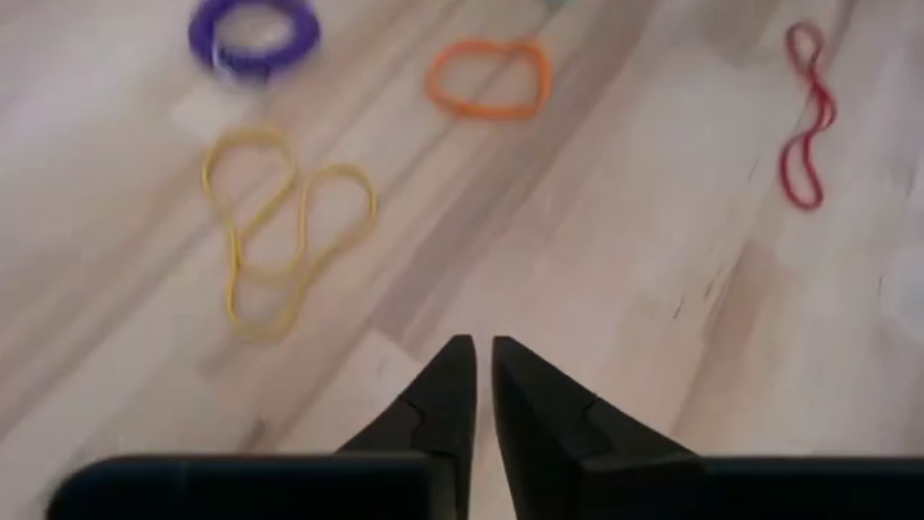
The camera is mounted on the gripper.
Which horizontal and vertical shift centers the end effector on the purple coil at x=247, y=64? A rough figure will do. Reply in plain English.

You'd go 93mm to the left and 69mm up.

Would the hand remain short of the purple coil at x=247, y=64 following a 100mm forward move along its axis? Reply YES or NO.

YES.

